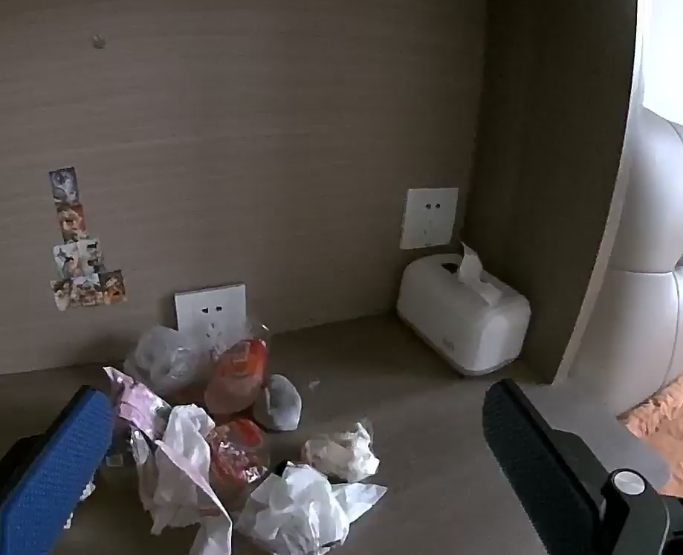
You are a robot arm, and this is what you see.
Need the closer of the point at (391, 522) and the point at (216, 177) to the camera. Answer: The point at (391, 522).
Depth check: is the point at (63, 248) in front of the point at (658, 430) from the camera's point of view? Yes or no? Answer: Yes.
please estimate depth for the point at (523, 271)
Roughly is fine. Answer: Around 0.56m.
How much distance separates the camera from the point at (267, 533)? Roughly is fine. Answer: Around 0.30m.
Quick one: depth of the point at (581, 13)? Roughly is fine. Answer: Around 0.39m.
